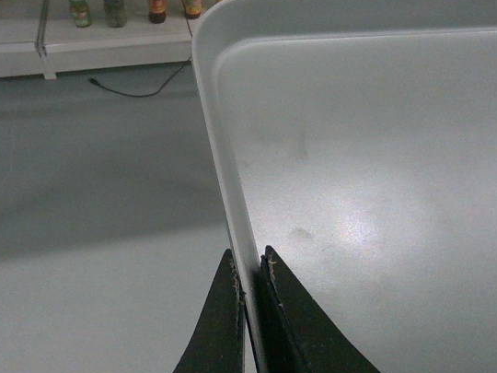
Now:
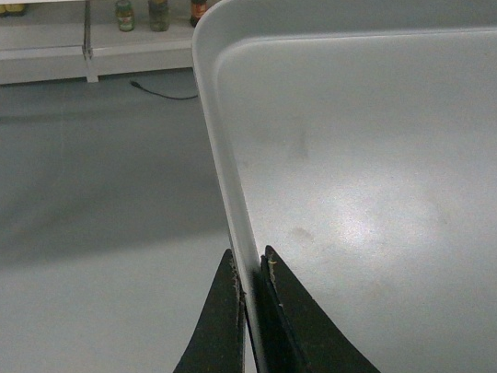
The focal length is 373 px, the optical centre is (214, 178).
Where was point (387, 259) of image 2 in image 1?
moved
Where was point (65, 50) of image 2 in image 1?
[18, 46]
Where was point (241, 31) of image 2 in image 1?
moved
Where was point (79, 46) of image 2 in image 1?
[32, 42]
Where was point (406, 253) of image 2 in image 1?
moved
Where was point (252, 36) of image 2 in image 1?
moved
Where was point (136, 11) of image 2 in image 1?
[91, 6]
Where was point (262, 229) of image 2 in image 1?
moved
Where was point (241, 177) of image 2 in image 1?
moved
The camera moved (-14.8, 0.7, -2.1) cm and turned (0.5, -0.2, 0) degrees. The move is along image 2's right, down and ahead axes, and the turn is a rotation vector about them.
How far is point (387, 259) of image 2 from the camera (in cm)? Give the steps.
Same point in image 1: it moved, so can't triangulate
Depth ≈ 10.7 cm
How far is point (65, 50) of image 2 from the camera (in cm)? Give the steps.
Same point in image 1: (18, 46)
Lens distortion: small
Without the rotation = (18, 46) rotated by (-0.5, 0.2, 0) degrees = (20, 50)
Disparity in x = 20 - 65 = -45 px
Pixels from centre = 20 - 214 = -194 px
Depth = (focal length × move right - pixels from centre × move ahead) / disparity = (373 × (-14.8) - (-194) × (-2.1)) / (-45) = (-5520.4 - 407.4) / (-45) = -5927.8 / (-45) = 131.7 cm
